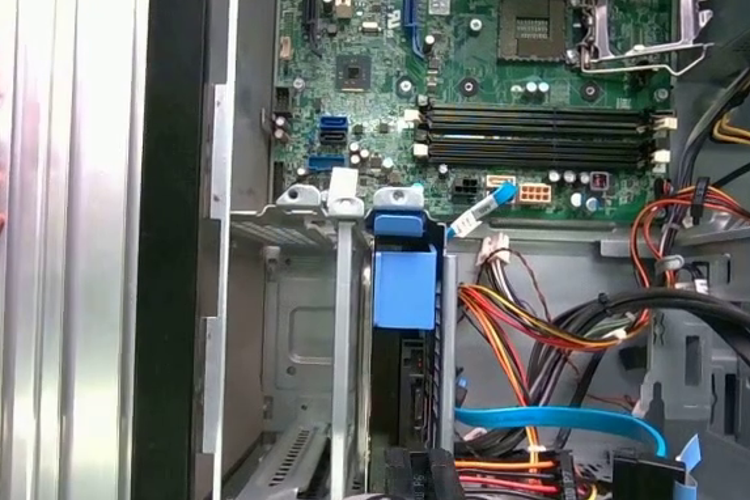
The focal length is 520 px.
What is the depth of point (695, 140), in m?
0.31
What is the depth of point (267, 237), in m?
0.28
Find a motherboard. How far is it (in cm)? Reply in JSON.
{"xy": [427, 70], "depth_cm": 32.1}
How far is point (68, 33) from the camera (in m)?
0.34
